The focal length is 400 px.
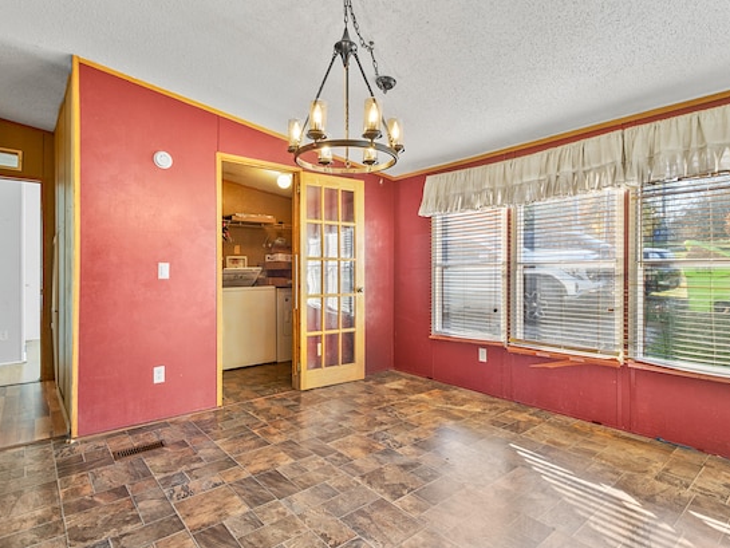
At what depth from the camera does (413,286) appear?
4.73 m

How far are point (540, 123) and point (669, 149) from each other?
89 cm

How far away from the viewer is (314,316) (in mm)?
4142

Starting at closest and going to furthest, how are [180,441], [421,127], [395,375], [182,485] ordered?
[182,485] < [180,441] < [421,127] < [395,375]

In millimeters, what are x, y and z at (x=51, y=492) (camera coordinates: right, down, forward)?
(-1697, 1181, 2083)

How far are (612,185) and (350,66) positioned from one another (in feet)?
6.76

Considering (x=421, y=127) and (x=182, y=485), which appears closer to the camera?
(x=182, y=485)

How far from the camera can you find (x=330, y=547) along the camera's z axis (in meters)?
1.75

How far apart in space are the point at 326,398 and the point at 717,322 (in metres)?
2.98

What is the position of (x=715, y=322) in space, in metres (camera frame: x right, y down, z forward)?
(2.29, 0.32, 2.77)

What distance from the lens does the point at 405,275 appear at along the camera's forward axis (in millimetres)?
4807

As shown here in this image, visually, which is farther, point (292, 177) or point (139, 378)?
point (292, 177)

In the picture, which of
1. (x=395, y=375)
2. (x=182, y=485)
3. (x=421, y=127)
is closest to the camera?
(x=182, y=485)

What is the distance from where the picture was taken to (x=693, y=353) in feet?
9.37

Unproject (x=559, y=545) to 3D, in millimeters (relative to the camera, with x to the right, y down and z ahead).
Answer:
(849, 1195, 1815)

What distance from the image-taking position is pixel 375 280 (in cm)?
474

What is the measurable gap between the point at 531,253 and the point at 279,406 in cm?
263

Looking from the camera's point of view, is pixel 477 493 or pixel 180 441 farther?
pixel 180 441

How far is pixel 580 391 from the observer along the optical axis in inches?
133

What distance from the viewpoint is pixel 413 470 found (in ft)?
8.02

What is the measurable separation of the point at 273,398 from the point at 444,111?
9.54 feet

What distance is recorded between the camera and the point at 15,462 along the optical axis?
238 centimetres

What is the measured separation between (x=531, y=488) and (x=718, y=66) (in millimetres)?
2635
